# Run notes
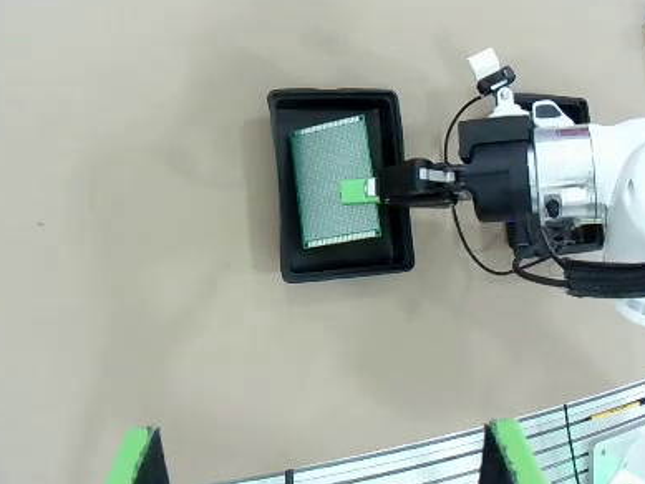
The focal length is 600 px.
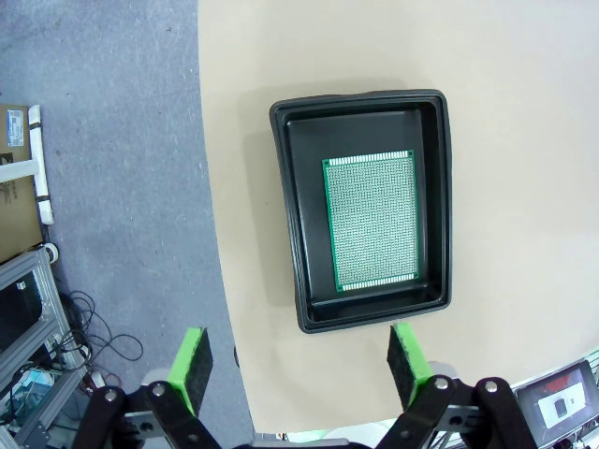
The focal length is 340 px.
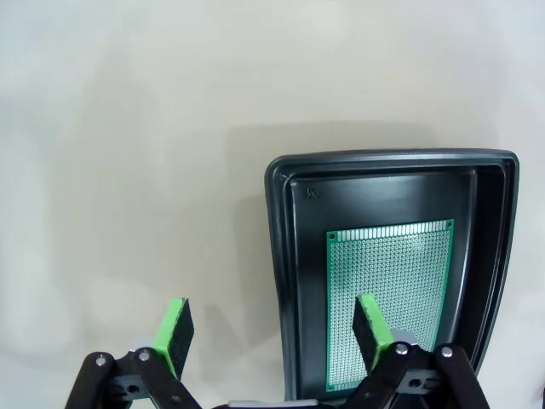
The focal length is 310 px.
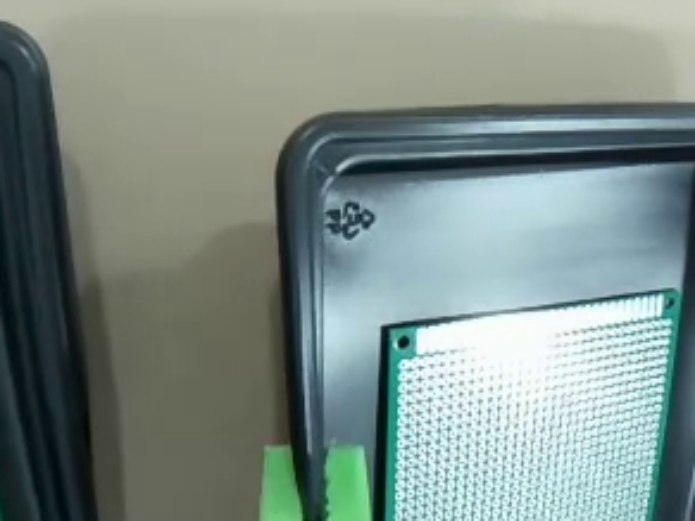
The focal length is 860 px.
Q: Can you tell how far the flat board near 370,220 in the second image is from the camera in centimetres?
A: 28.9 cm
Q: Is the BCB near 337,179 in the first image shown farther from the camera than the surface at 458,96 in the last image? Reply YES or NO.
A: YES
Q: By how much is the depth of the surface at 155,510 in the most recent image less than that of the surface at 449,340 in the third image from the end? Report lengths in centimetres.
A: 15.8 cm
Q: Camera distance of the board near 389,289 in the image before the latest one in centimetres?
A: 17.2 cm
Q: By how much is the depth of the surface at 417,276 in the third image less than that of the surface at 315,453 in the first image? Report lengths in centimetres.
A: 42.7 cm
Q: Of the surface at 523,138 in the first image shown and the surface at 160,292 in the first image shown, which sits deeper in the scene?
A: The surface at 160,292 in the first image shown
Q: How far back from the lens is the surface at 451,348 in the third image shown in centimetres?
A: 8.8 cm
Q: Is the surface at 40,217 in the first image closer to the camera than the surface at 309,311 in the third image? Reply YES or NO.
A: NO
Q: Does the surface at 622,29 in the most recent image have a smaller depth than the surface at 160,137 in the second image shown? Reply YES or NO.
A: YES
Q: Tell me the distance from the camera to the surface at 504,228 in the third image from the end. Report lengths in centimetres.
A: 30.1 cm
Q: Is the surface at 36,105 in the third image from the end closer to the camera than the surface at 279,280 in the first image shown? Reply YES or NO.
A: NO
